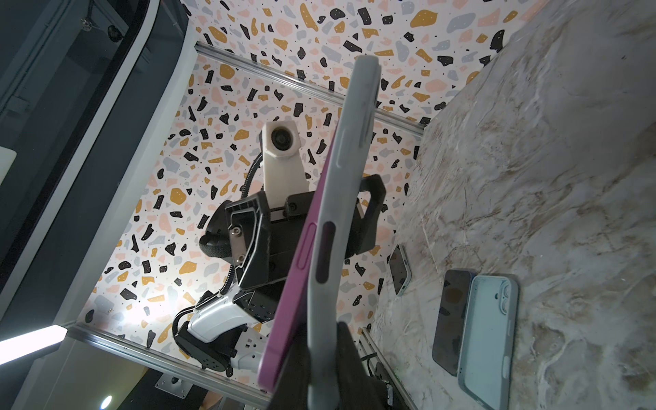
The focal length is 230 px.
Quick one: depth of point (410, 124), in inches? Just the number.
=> 35.4
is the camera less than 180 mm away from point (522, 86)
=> no
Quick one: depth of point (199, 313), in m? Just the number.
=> 0.402
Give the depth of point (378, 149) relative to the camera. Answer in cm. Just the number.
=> 91.2
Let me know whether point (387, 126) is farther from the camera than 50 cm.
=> yes
